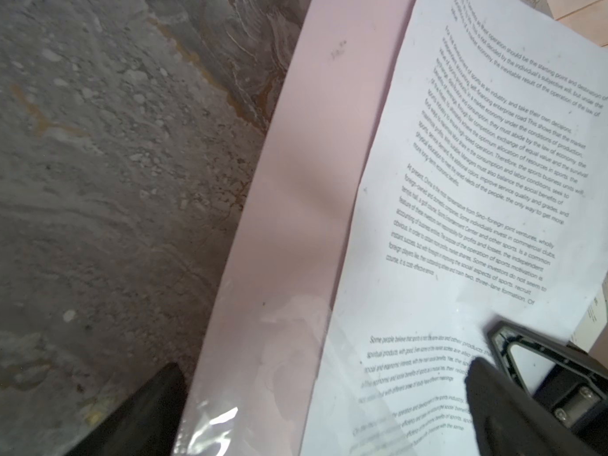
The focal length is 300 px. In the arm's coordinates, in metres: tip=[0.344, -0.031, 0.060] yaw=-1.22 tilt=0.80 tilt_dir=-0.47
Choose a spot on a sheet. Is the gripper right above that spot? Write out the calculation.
Sheet: at (524, 127)
Spot straight below the gripper: (259, 337)
Error right in the image ≈ 0.165 m
Error up in the image ≈ 0.105 m
Image right, in the arm's axes = (cos(yaw), sin(yaw)) = (cos(-1.22), sin(-1.22)) = (0.344, -0.939)
Image up, in the arm's axes = (-sin(yaw), cos(yaw)) = (0.939, 0.344)
Move = error right · image right + error up · image up = 0.165 · (0.344, -0.939) + 0.105 · (0.939, 0.344) = (0.155, -0.119) m
Target = tip + move = (0.344, -0.031) + (0.155, -0.119) = (0.499, -0.150) m
Distance to move = √(0.155² + (-0.119)²) = 0.195 m
Lined up (within 0.02 m)? 0.195 ≥ 0.02, so no
